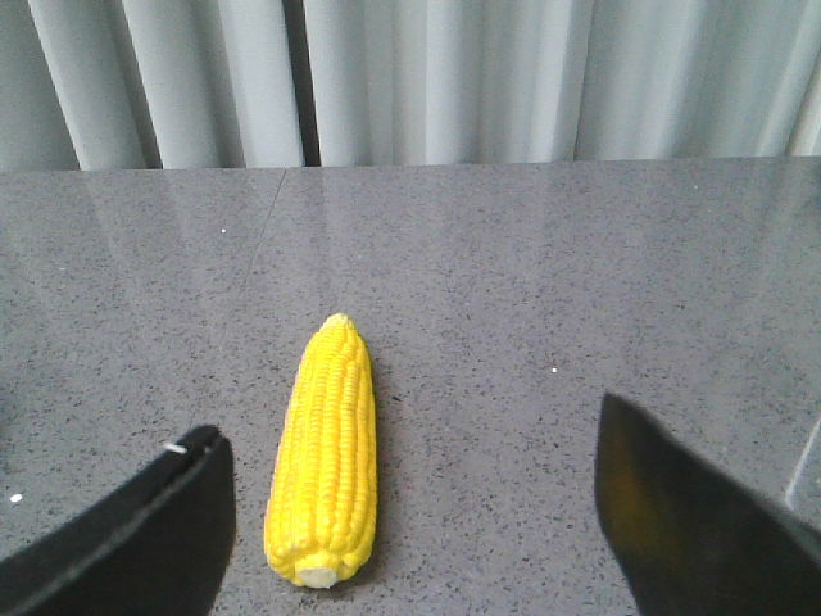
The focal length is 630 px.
1. How far laterally do the gripper fingers have to travel to be aligned with the corn?
4.2 centimeters left
2. Determine the axial distance between the fingertips and the corn.
15.9 centimeters
